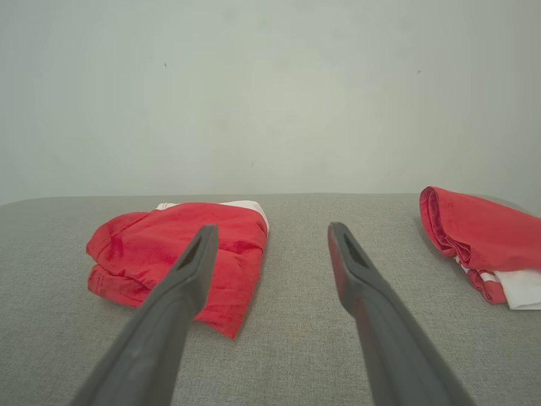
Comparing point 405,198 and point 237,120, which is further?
point 237,120

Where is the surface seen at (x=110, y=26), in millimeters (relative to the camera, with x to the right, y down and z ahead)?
(-364, -400, 625)

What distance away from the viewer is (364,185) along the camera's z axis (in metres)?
0.676

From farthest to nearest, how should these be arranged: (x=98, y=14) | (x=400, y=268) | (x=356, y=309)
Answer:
(x=98, y=14) > (x=400, y=268) > (x=356, y=309)

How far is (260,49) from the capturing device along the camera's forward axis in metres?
0.594

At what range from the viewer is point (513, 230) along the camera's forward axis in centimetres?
28.1

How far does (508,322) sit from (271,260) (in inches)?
8.83

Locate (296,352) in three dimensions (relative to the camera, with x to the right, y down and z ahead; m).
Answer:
(0.021, 0.118, 0.220)

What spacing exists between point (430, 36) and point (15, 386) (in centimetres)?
77.2

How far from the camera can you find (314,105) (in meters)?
0.622

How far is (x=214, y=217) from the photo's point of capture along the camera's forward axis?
31.5 centimetres

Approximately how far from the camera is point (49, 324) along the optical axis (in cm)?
25.9

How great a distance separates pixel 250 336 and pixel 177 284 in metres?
0.178

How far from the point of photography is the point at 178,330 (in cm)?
7.2

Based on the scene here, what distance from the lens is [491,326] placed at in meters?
0.222

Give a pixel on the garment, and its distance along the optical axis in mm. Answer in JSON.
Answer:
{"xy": [169, 247], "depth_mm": 261}

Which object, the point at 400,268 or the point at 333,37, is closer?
the point at 400,268

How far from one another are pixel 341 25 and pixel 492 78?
0.330 meters
